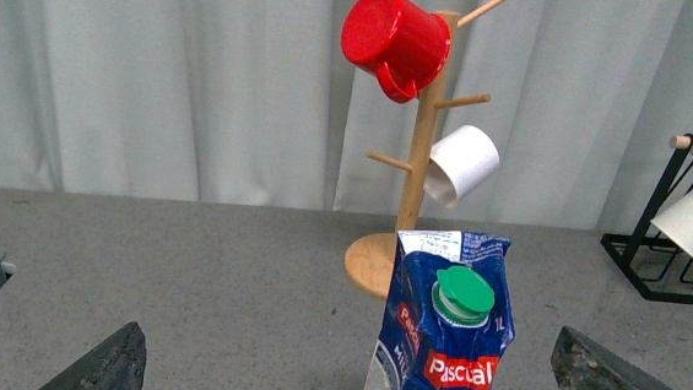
If you slide a card upward over the picture from the bottom, which of the red mug or the cup disappears sooner?
The cup
Would the centre of the photo get closer to the cup if the cup were nudged slightly leftward?
Yes
Would a person facing the camera need to reach to their left to get the cup?
Yes
